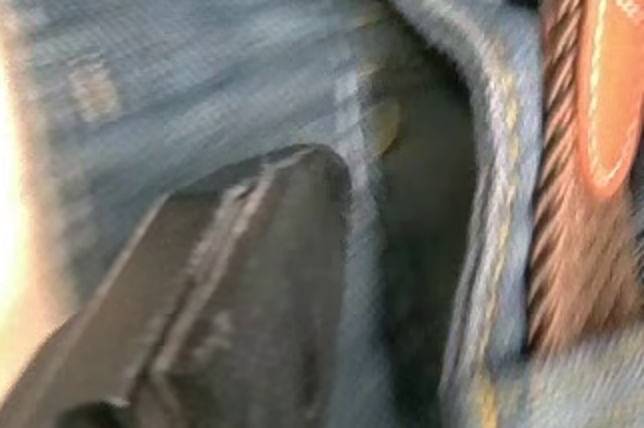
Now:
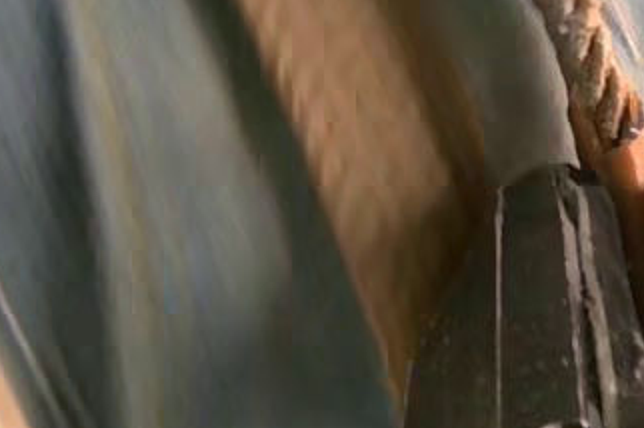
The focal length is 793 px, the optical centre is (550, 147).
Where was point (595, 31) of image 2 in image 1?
moved
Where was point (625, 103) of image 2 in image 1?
moved
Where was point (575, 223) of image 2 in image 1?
moved
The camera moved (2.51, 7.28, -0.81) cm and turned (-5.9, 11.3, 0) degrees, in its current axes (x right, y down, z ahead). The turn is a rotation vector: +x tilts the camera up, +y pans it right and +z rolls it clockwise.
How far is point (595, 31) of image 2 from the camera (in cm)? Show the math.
Same point in image 1: it moved, so can't triangulate
Estimated depth: about 8.6 cm
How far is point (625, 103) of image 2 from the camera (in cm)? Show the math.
Same point in image 1: it moved, so can't triangulate
Estimated depth: about 8.3 cm
